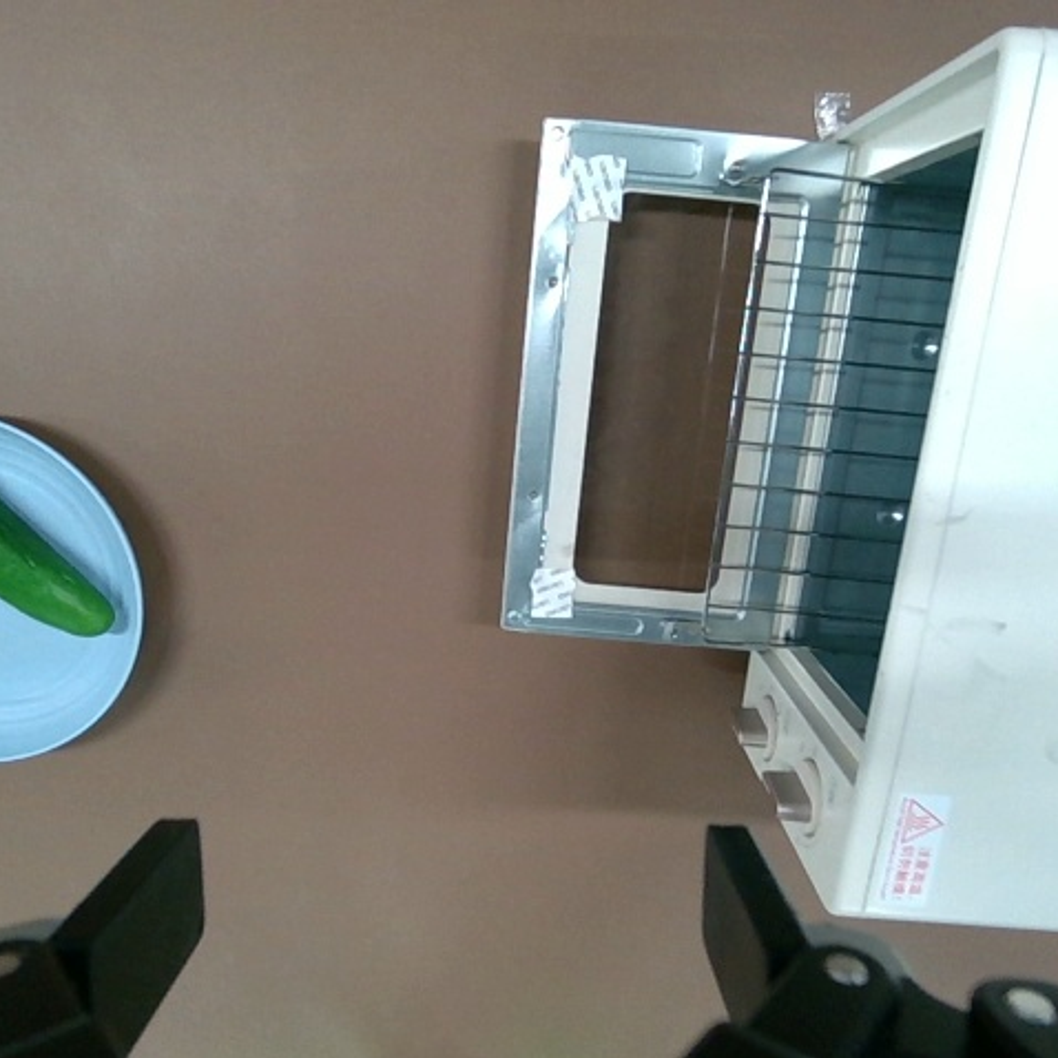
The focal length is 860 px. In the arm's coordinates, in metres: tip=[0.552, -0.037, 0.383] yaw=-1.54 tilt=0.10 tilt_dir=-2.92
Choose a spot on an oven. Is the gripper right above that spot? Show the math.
Oven: at (1048, 465)
Spot straight below the gripper: (498, 481)
Offset right in the image ≈ 0.211 m
Offset up in the image ≈ 0.036 m
Image right, in the arm's axes = (cos(yaw), sin(yaw)) = (cos(-1.54), sin(-1.54)) = (0.031, -1.000)
Image up, in the arm's axes = (-sin(yaw), cos(yaw)) = (1.000, 0.031)
Move = offset right × image right + offset up × image up = 0.211 × (0.031, -1.000) + 0.036 × (1.000, 0.031) = (0.043, -0.210) m
New position = tip + move = (0.552, -0.037) + (0.043, -0.210) = (0.595, -0.247) m
Distance to move = √(0.043² + (-0.210)²) = 0.214 m
Lined up (within 0.02 m)? 0.214 ≥ 0.02, so no
